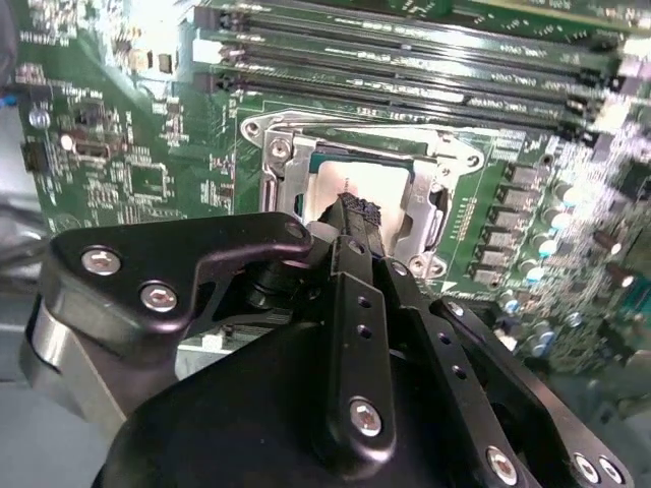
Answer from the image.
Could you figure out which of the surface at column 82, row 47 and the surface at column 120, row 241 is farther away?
the surface at column 82, row 47
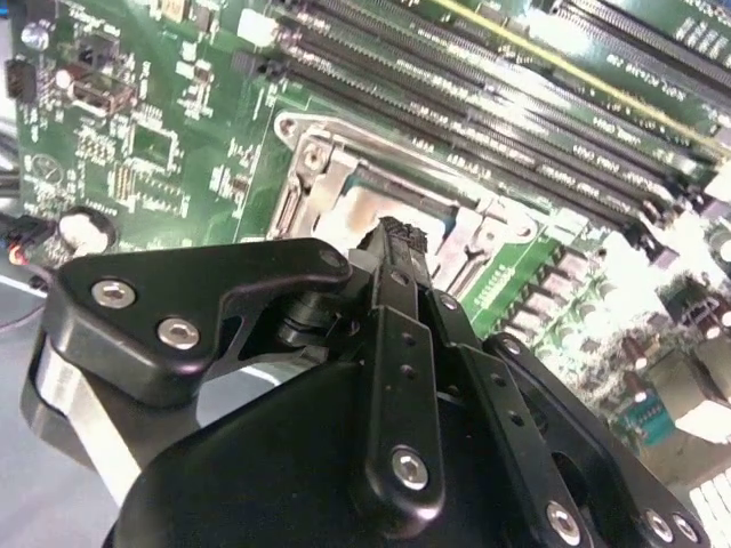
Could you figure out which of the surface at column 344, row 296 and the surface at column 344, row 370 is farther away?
the surface at column 344, row 296
